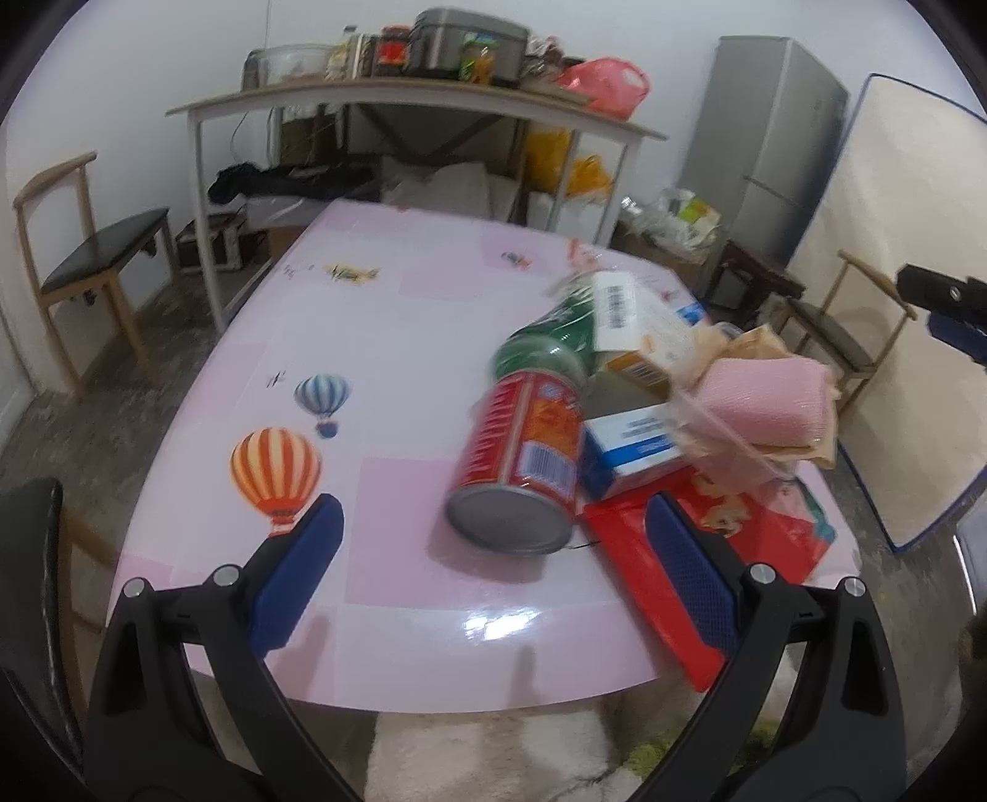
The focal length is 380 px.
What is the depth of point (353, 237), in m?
0.474
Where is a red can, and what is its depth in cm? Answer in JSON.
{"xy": [512, 500], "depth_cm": 15.8}
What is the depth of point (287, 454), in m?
0.209
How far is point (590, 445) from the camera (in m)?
0.229
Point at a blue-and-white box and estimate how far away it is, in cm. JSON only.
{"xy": [628, 449], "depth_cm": 22.2}
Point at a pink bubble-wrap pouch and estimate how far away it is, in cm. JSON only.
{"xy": [776, 402], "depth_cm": 19.2}
